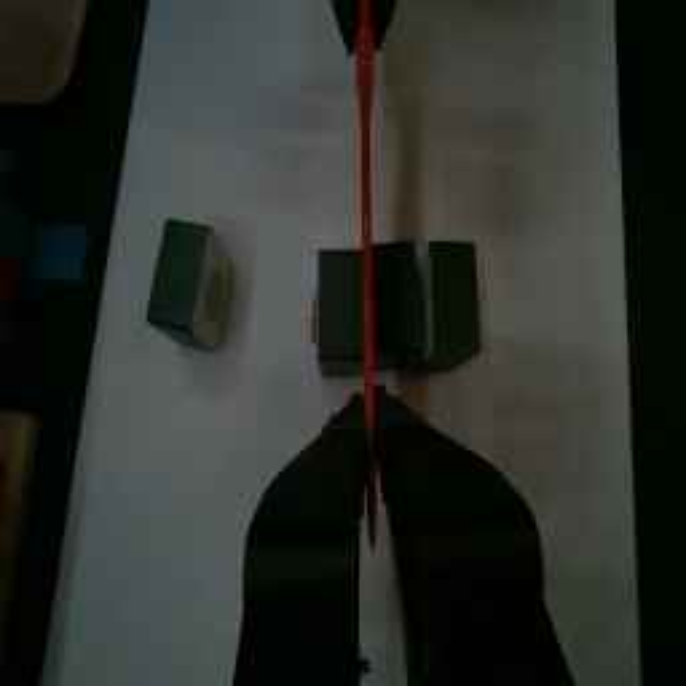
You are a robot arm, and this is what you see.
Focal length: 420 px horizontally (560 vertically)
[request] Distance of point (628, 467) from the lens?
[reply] 7.7 inches
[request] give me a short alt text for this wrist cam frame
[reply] Black gripper jaws and a thin red stick over dark green blocks on a white surface, in dim light.
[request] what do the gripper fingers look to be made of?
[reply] Black plastic, by the look of it
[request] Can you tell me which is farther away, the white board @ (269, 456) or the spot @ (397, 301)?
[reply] the white board
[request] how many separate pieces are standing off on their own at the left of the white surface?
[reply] There's just one.
